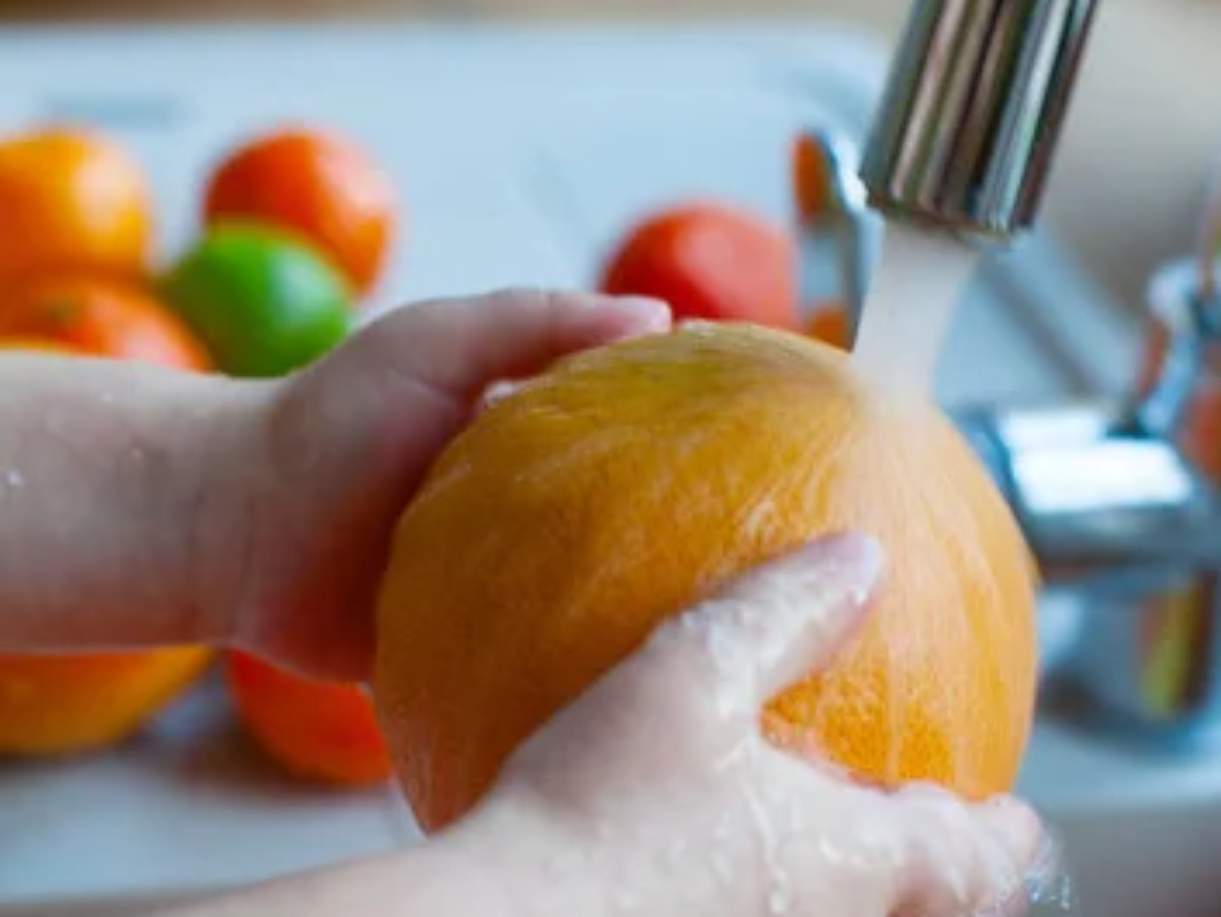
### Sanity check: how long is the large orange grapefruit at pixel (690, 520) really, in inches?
4.6 in.

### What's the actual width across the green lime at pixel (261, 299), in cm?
4.9 cm.

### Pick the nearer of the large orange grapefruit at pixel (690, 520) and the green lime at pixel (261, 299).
The large orange grapefruit.

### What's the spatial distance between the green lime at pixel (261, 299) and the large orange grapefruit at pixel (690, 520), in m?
0.347 m.

